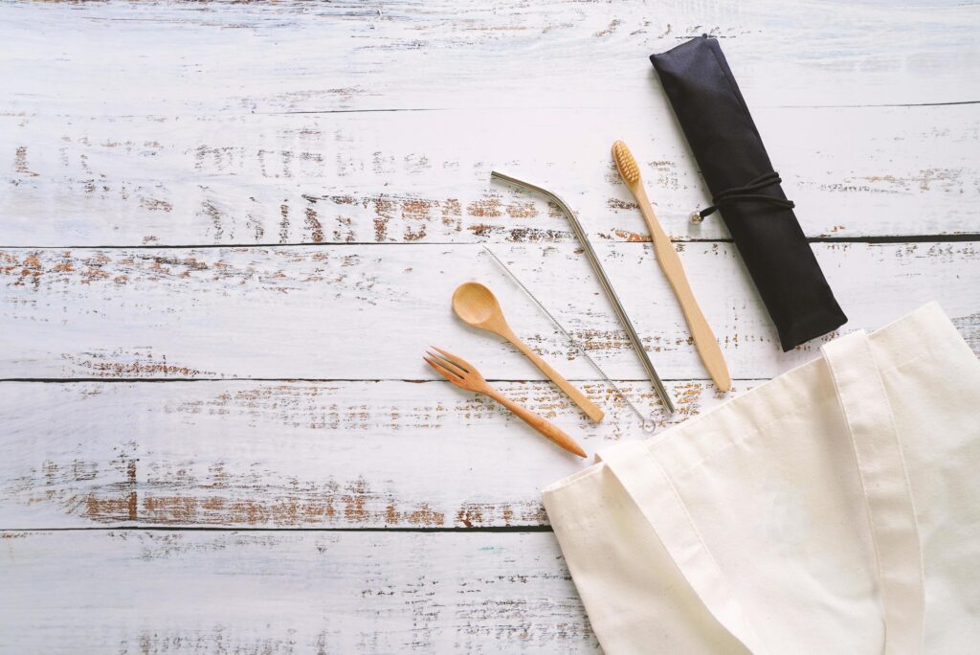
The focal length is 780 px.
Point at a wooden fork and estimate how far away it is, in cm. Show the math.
Pixel: (481, 385)
Edges: (426, 352), (585, 454)
Apparent size = √((585 - 426)² + (454 - 352)²) = 189 px
Actual size ≈ 13.2 cm
Distance from the camera = focal length × actual size / apparent size = 780 × 13.2 / 189 = 54.5 cm
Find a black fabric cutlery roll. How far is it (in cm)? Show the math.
Pixel: (746, 190)
Edges: (679, 45), (814, 336)
Apparent size = √((814 - 679)² + (336 - 45)²) = 321 px
Actual size ≈ 22.2 cm
Distance from the camera = focal length × actual size / apparent size = 780 × 22.2 / 321 = 53.9 cm
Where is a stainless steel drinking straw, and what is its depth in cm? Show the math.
Pixel: (602, 281)
Edges: (494, 170), (672, 412)
Apparent size = √((672 - 494)² + (412 - 170)²) = 300 px
Actual size ≈ 21.2 cm
Distance from the camera = focal length × actual size / apparent size = 780 × 21.2 / 300 = 55.1 cm
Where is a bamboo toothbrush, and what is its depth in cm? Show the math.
Pixel: (674, 271)
Edges: (616, 141), (726, 391)
Apparent size = √((726 - 616)² + (391 - 141)²) = 273 px
Actual size ≈ 19.1 cm
Distance from the camera = focal length × actual size / apparent size = 780 × 19.1 / 273 = 54.6 cm
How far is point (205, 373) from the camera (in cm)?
56.2
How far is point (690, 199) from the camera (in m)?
0.56
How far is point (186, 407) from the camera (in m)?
0.56
